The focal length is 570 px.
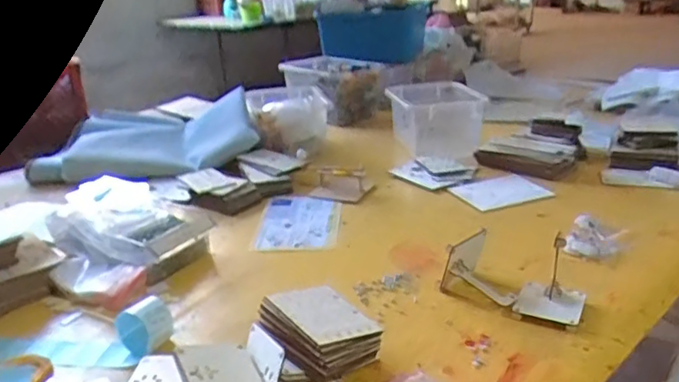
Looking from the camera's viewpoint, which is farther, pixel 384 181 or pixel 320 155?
pixel 320 155

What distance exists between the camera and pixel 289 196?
1.085 meters

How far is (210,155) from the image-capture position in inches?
49.46

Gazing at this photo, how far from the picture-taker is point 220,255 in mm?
872

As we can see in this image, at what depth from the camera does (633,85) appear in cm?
149.6

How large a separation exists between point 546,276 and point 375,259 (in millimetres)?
248

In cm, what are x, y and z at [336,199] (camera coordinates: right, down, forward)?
(-0.5, 1.5, 109.4)

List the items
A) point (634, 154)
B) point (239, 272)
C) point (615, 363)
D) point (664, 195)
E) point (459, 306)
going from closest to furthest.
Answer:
point (615, 363), point (459, 306), point (239, 272), point (664, 195), point (634, 154)

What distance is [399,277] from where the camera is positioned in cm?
78.2

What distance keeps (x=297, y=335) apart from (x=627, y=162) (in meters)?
0.821

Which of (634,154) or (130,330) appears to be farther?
(634,154)

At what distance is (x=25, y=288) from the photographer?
0.767m

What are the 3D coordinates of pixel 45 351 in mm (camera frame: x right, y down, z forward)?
(-352, 192, 684)

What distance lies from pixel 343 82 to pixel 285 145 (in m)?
0.329

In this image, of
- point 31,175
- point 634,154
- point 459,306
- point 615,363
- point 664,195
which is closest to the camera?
point 615,363

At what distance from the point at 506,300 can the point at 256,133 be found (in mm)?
729

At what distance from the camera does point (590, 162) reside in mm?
1132

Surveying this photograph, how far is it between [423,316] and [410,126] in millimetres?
617

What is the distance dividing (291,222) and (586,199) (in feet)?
1.652

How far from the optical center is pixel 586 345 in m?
0.629

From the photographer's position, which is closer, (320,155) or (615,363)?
(615,363)

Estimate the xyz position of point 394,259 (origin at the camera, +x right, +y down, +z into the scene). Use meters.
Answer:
(0.082, 0.103, 0.852)

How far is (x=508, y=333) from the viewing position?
2.138 feet
